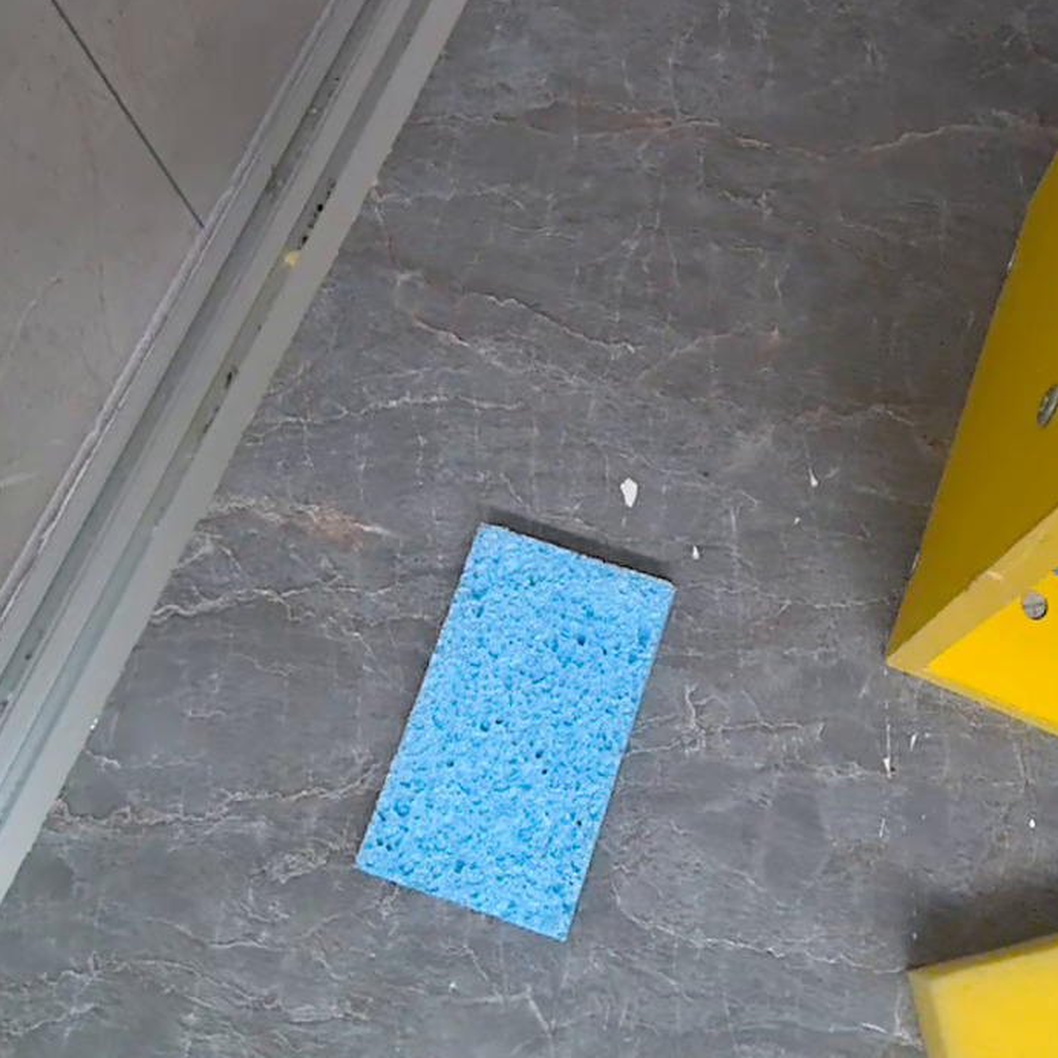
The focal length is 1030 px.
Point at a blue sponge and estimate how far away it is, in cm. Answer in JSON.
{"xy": [519, 729], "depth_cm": 35.7}
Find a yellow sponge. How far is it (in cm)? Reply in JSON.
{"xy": [1049, 1041], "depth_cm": 31.6}
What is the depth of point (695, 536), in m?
0.392
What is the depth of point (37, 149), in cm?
37.5
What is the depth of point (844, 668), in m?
0.378
